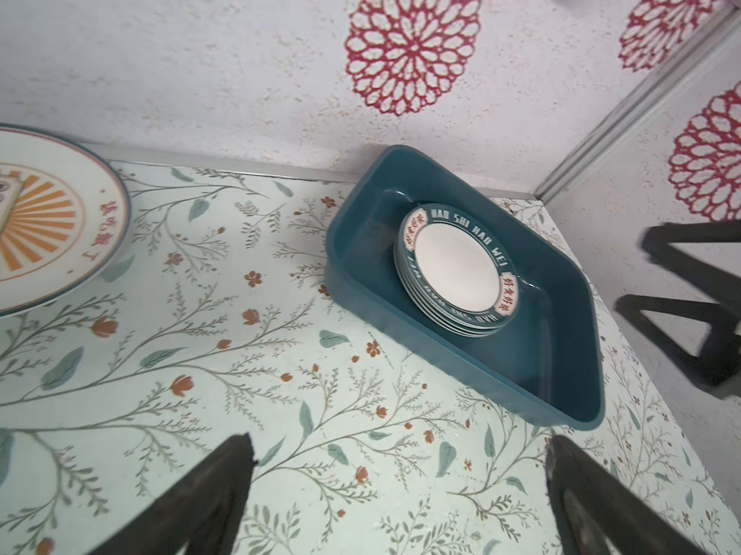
Question: The teal plastic bin at (546, 346): still ahead of the fingertips after they advance 14 centimeters in the direction they face? Format: JSON
Answer: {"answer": true}

Question: What left-right shift would put the TCP in line with the teal plastic bin at (546, 346)? Give it in cm. Format: JSON Use signs: + is right.
Answer: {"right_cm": 22.0}

